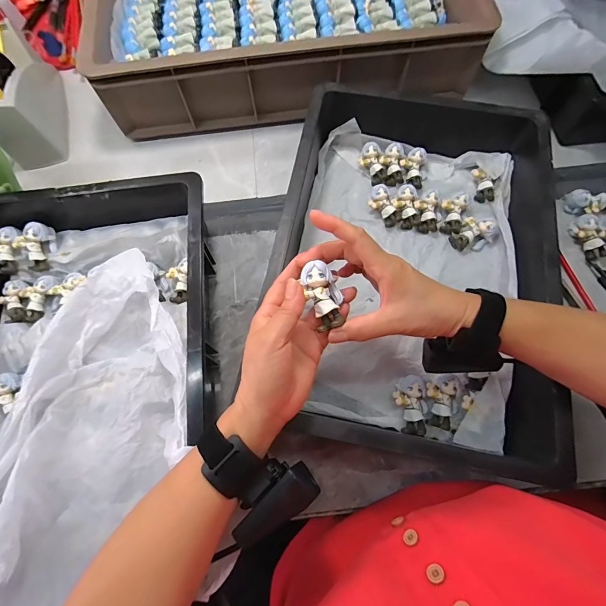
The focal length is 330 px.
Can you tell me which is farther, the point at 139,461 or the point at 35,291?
the point at 35,291

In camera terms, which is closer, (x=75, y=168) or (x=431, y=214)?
(x=431, y=214)

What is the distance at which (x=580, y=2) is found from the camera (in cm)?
50.2

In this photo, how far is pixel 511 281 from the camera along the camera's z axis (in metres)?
0.390

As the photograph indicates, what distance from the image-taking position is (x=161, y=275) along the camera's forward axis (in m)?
0.431

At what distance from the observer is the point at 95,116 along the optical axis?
1.793 feet

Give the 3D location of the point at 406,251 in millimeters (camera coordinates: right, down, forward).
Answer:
(144, -72, 459)

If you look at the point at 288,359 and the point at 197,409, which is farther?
the point at 197,409

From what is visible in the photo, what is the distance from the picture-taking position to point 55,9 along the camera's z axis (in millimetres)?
622

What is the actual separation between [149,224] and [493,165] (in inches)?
19.11

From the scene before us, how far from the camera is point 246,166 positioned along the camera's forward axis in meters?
0.516

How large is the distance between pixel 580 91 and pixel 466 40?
0.560 ft

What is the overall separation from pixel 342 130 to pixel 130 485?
1.697ft

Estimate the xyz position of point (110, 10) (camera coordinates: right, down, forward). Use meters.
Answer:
(-0.295, -0.447, 0.501)

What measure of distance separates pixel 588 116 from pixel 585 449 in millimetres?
446

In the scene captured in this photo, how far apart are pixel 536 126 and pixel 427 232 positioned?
182 mm

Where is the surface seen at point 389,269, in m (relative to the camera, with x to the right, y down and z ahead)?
(0.072, -0.028, 0.272)

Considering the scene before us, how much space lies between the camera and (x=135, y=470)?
327mm

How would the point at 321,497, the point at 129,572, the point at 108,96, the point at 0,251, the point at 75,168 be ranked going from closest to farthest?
the point at 129,572 → the point at 321,497 → the point at 0,251 → the point at 108,96 → the point at 75,168

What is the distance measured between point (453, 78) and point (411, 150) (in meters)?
0.150

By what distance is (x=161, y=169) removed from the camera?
1.700ft

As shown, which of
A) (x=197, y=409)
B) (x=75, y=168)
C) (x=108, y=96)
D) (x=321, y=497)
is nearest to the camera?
(x=197, y=409)

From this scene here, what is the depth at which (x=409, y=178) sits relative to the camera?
489 mm
